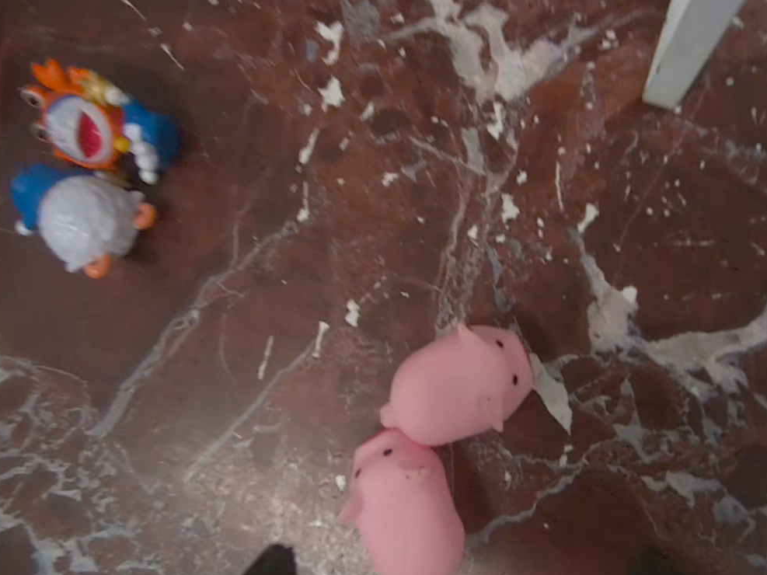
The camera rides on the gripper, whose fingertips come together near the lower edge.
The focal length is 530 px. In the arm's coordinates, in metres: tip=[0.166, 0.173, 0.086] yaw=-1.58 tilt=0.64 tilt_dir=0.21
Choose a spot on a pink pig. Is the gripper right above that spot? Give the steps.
Pink pig: at (399, 508)
Spot straight below the gripper: (489, 469)
Gap right in the image ≈ -0.025 m
Gap up in the image ≈ -0.005 m
Image right, in the arm's axes = (cos(yaw), sin(yaw)) = (cos(-1.58), sin(-1.58)) = (-0.009, -1.000)
Image up, in the arm's axes = (-sin(yaw), cos(yaw)) = (1.000, -0.009)
Move = gap right * image right + gap up * image up = -0.025 * (-0.009, -1.000) + (-0.005) * (1.000, -0.009) = (-0.005, 0.025) m
New position = tip + move = (0.166, 0.173) + (-0.005, 0.025) = (0.161, 0.198) m
Distance to move = sqrt((-0.005)^2 + 0.025^2) = 0.025 m
Lined up (within 0.02 m)? 0.025 >= 0.02, so no
